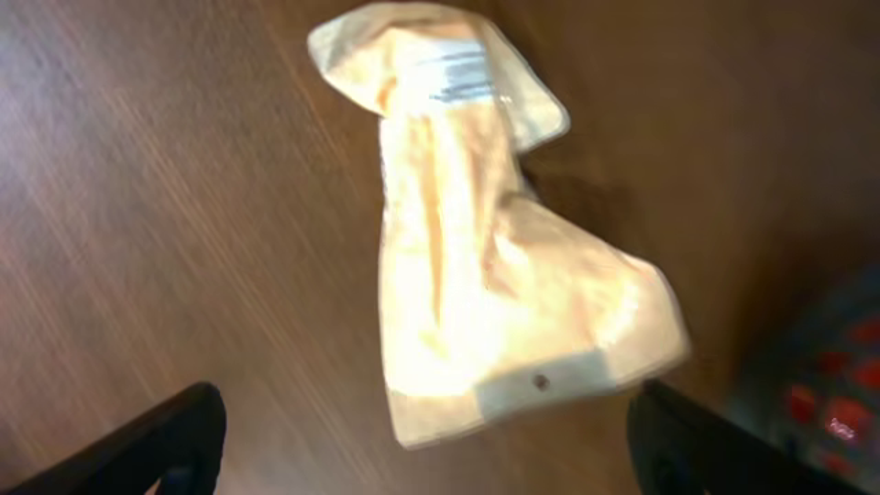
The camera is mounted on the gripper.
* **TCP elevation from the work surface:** 0.140 m
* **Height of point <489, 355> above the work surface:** 0.029 m
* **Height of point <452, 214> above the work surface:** 0.027 m
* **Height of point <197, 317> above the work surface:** 0.000 m
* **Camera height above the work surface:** 0.232 m
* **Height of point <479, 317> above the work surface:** 0.029 m
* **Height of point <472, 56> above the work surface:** 0.038 m
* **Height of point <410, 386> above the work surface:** 0.015 m
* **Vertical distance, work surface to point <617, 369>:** 0.040 m
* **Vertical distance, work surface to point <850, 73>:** 0.000 m
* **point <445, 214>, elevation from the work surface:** 0.025 m
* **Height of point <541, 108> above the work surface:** 0.033 m
